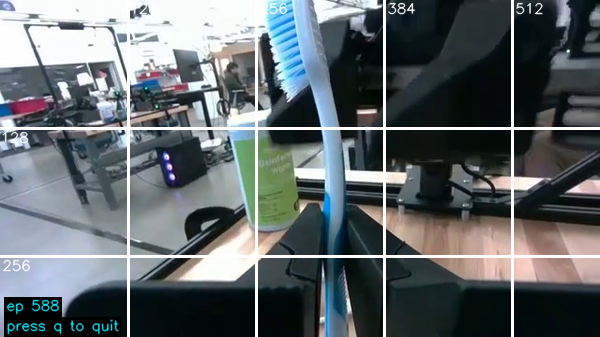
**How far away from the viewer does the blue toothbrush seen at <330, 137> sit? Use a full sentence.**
From the lens, the blue toothbrush seen at <330, 137> is about 10.0 cm away.

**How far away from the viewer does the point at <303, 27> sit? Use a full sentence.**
The estimated depth of the point at <303, 27> from the camera is 9.7 cm.

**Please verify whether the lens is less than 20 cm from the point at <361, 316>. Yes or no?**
yes

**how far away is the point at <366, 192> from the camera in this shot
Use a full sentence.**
From the lens, the point at <366, 192> is about 72.7 cm away.

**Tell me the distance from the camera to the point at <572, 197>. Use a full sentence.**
Along the camera's viewing axis, the point at <572, 197> is 53.7 cm out.

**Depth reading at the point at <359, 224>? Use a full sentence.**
The camera is separated from the point at <359, 224> by 8.9 cm.

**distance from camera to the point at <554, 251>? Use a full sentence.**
From the viewpoint of this photo, the point at <554, 251> is 45.8 cm away.

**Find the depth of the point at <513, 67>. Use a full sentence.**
The distance from the camera to the point at <513, 67> comes out to 11.8 cm.

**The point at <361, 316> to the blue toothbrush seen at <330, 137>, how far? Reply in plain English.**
Straight-line distance, the point at <361, 316> to the blue toothbrush seen at <330, 137>: 5.4 cm.

